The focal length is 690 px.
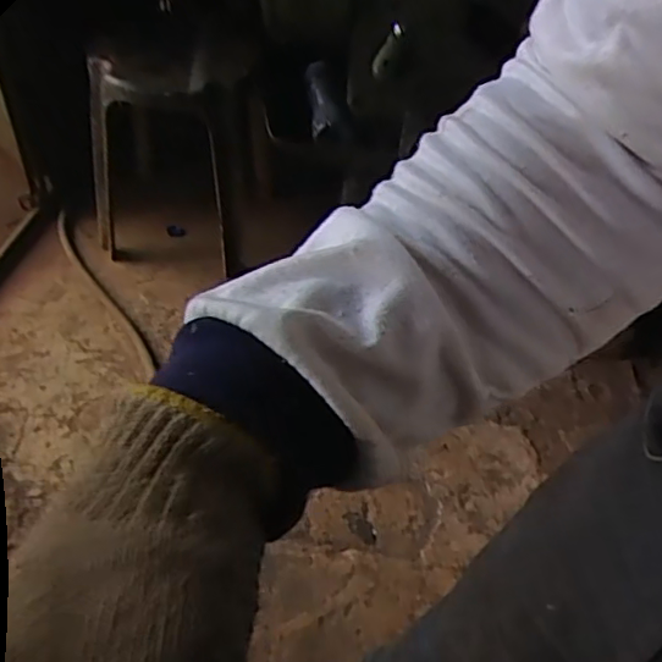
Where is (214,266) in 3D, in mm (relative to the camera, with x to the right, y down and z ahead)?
(-232, -128, 1377)

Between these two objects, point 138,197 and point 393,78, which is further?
point 138,197

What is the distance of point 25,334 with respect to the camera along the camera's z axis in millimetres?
1254

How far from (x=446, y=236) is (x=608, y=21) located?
84 mm

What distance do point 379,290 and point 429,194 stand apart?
0.04 meters

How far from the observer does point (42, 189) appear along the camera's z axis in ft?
4.65

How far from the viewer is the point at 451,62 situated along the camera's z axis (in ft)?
3.20

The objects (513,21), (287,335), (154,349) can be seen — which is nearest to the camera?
(287,335)

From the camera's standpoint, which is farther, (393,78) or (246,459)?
(393,78)

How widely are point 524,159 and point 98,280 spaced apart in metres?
1.25

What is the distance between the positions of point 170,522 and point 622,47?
196mm

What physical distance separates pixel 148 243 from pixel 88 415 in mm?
401

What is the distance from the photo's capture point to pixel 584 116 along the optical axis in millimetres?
238

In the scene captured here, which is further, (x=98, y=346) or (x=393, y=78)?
(x=98, y=346)

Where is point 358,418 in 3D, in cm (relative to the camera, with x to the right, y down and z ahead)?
(0.9, 2.8, 21.8)

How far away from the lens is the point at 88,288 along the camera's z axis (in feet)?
4.40

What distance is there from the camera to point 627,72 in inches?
8.64

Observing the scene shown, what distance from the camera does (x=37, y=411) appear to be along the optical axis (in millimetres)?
1171

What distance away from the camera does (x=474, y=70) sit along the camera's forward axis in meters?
1.00

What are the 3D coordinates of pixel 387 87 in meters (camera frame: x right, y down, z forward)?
(0.081, -0.348, 0.987)

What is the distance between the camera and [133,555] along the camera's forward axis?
0.17 m

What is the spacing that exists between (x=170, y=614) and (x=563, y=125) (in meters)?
0.20

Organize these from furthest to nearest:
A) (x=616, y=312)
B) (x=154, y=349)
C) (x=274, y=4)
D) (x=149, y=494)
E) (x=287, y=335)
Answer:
(x=154, y=349)
(x=274, y=4)
(x=616, y=312)
(x=287, y=335)
(x=149, y=494)
